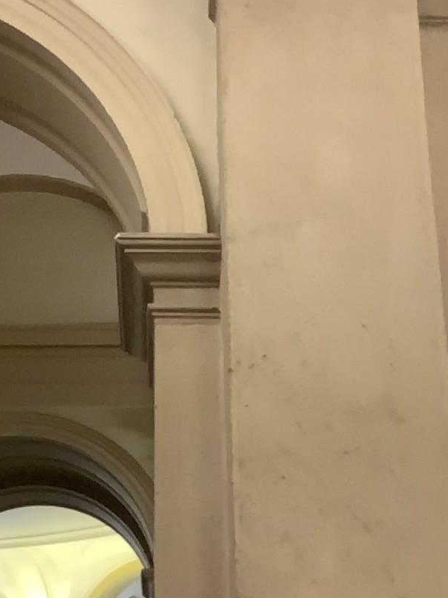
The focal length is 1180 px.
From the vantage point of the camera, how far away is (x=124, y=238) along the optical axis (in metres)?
3.20

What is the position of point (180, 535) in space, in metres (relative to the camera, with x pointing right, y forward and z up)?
(-0.10, 2.77, -0.56)

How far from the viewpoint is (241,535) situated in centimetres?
266

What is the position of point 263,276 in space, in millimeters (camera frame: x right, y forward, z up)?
(100, 2936, 53)

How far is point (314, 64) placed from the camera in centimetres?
321

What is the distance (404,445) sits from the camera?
2762 millimetres

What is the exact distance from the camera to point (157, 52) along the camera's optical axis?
341 centimetres

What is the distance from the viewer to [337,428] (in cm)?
277

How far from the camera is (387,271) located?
294 cm

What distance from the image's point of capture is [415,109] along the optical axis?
10.4 ft

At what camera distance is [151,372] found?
10.0ft

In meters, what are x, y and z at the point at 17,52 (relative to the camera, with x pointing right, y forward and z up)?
(-0.61, 3.53, 0.72)
